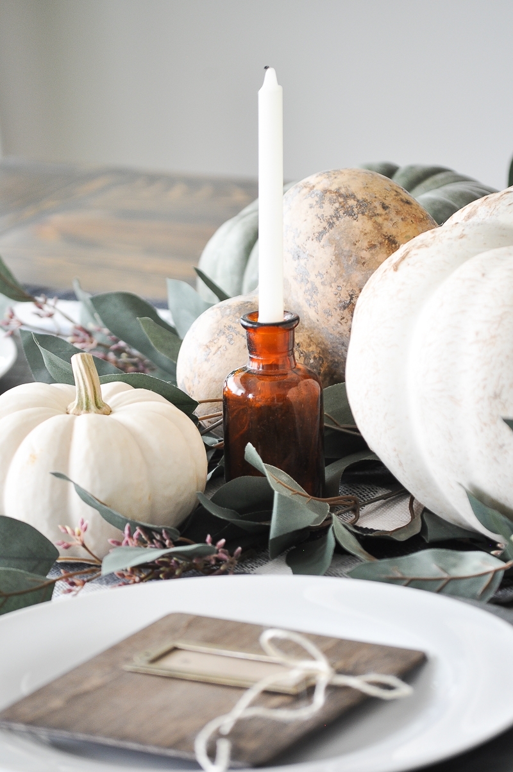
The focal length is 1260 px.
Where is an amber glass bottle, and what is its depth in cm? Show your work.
Position in the image: (274, 407)
Opposite edges: (256, 311), (308, 492)
Size in the image = sqrt((308 - 256)^2 + (492 - 311)^2) = 188 px
Actual size: about 10.7 cm
Depth = focal length * actual size / size in the image = 1260 * 10.7 / 188 = 71.7 cm
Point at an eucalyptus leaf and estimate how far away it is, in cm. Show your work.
Position in the image: (112, 513)
Opposite edges: (52, 473), (177, 538)
Size in the image = sqrt((177 - 52)^2 + (538 - 473)^2) = 141 px
Actual size: about 7.4 cm
Depth = focal length * actual size / size in the image = 1260 * 7.4 / 141 = 66.1 cm
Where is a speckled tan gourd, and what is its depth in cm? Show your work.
Position in the image: (339, 254)
Opposite edges: (305, 363), (365, 170)
Size in the image = sqrt((365 - 305)^2 + (363 - 170)^2) = 202 px
Actual size: about 13.4 cm
Depth = focal length * actual size / size in the image = 1260 * 13.4 / 202 = 83.6 cm
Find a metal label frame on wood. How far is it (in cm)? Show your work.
Position in the image: (212, 676)
Opposite edges: (123, 665), (313, 681)
Size in the image = sqrt((313 - 123)^2 + (681 - 665)^2) = 191 px
Actual size: about 7.7 cm
Depth = focal length * actual size / size in the image = 1260 * 7.7 / 191 = 50.8 cm
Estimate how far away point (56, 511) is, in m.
0.681
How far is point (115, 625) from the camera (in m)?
0.561
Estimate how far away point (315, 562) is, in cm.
66.5
